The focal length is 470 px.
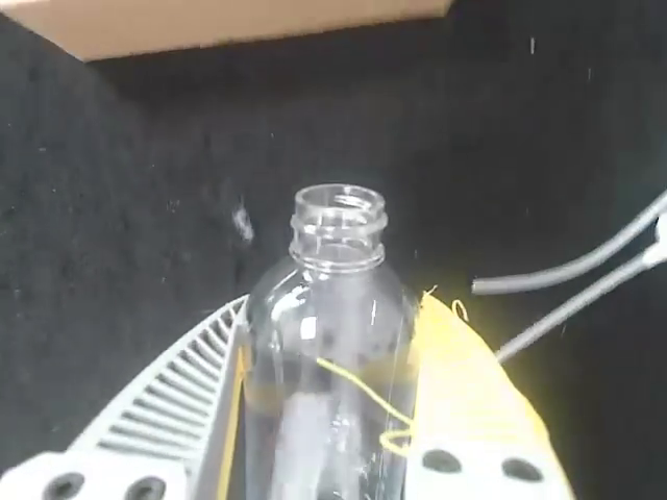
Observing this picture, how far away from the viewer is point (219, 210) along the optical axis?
0.689 ft

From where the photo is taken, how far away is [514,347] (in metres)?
0.204

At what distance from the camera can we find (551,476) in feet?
0.241

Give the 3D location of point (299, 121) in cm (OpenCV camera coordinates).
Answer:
(-1.0, -5.4, 21.1)

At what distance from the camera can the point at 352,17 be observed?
20.0 centimetres

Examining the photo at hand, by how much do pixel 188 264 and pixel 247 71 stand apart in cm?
9.0

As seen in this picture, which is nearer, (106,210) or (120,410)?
(120,410)

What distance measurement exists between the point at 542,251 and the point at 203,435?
172 millimetres

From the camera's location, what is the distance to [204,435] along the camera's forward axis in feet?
0.275

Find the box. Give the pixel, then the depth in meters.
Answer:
[262, 21], 0.194 meters

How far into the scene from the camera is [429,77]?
21.1 cm

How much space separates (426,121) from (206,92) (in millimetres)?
99

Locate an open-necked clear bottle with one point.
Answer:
[334, 314]

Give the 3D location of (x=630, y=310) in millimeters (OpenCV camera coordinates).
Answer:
(133, 29, 204)

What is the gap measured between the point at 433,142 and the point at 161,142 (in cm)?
12.1

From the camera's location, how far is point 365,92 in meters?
0.210

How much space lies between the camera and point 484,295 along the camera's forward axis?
206 mm

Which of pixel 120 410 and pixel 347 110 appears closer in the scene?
pixel 120 410
